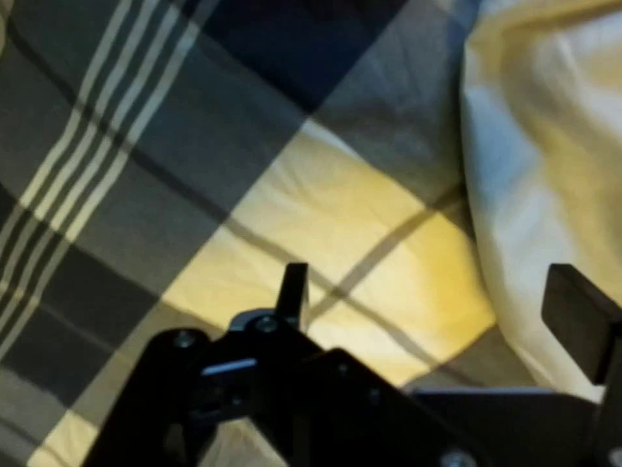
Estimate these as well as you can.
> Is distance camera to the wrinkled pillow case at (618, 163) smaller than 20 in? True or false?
true
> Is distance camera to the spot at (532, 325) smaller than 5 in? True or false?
false
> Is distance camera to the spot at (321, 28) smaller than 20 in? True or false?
true
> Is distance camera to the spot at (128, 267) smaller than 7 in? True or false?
false
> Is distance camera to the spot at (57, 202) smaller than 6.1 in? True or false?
false
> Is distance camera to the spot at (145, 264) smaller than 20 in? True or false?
true
